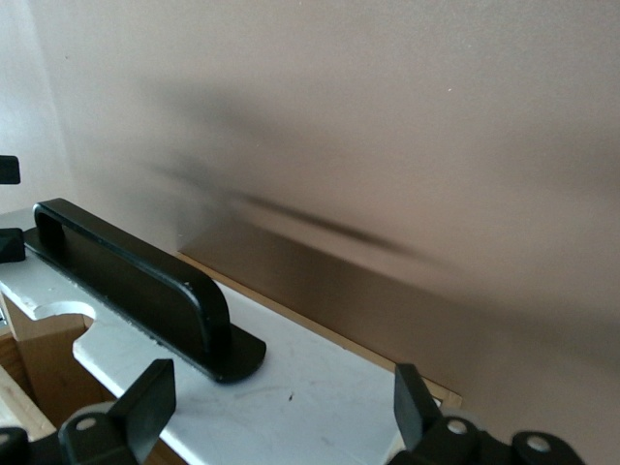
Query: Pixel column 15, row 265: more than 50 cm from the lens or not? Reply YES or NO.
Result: NO.
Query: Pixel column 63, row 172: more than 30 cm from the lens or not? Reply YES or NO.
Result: YES.
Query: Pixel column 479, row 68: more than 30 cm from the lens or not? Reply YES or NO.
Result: NO.
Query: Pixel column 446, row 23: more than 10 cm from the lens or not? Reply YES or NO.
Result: YES.
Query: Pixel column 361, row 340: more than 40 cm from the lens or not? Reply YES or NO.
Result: NO.
